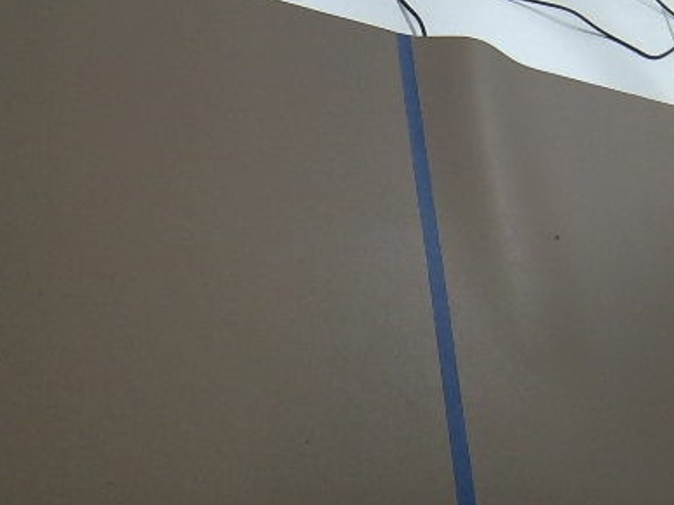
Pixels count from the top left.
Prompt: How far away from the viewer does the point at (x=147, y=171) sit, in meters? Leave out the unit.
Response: 0.424

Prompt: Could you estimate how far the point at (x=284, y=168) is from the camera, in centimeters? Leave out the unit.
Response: 45.7

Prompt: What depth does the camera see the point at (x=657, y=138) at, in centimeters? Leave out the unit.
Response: 59.5

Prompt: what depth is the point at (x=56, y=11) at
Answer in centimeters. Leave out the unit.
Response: 46.1

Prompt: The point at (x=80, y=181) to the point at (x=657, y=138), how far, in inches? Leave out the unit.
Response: 16.3

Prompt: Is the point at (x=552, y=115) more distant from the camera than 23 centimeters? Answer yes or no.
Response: yes

